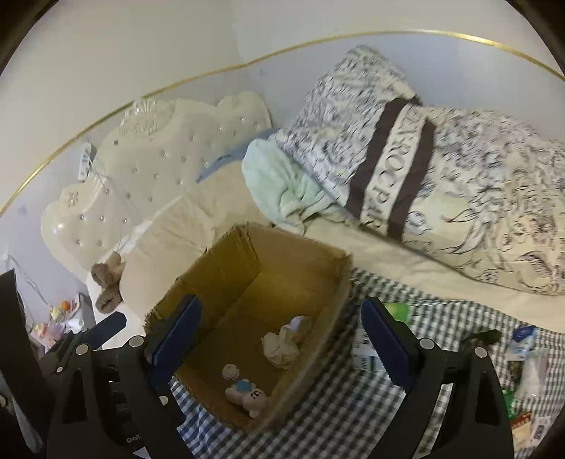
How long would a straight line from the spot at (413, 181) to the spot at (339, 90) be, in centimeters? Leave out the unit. 40.4
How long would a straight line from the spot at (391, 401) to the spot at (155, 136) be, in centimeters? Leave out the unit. 132.3
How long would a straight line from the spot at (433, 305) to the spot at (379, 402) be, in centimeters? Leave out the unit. 20.6
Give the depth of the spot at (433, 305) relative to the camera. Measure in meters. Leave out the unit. 0.327
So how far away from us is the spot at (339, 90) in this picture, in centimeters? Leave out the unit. 53.8
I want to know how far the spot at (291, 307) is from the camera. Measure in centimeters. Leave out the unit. 41.3
